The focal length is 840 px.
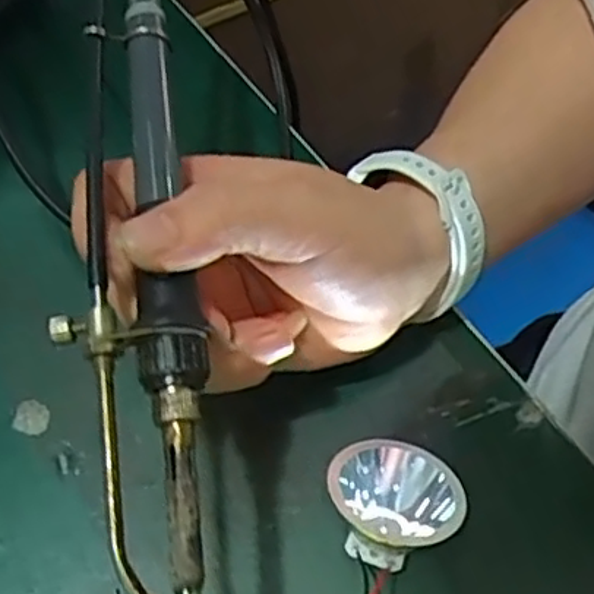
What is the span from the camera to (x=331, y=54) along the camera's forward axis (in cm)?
82.3

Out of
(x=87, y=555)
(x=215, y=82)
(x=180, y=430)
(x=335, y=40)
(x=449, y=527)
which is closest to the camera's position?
(x=180, y=430)

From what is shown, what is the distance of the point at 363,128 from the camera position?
954mm

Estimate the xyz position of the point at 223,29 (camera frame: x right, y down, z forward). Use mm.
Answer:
(-61, -222, 700)

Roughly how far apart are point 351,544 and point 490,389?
3.15 inches

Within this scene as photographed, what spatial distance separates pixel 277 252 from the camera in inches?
9.44

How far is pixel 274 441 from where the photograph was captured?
0.309 meters

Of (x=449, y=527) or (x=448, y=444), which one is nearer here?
(x=449, y=527)

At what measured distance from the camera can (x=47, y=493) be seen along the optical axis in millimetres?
303

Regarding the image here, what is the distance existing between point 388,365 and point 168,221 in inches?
5.00

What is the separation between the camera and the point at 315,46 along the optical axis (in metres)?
0.796

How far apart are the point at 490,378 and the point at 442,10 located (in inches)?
26.77

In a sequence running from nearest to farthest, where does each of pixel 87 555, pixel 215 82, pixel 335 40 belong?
pixel 87 555
pixel 215 82
pixel 335 40

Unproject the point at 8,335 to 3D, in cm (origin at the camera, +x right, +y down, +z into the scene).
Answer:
(-11.6, 1.6, 33.4)

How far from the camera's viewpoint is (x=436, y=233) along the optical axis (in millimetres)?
285

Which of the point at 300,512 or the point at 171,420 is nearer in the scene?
the point at 171,420

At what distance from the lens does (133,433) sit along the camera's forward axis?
1.033 feet

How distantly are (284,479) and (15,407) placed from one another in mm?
107

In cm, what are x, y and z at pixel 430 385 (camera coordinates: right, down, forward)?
(5.0, 3.3, 31.8)

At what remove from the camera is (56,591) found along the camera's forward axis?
0.287 meters

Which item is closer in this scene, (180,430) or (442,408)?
(180,430)

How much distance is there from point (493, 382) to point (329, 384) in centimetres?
6.1

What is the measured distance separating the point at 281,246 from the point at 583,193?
186mm
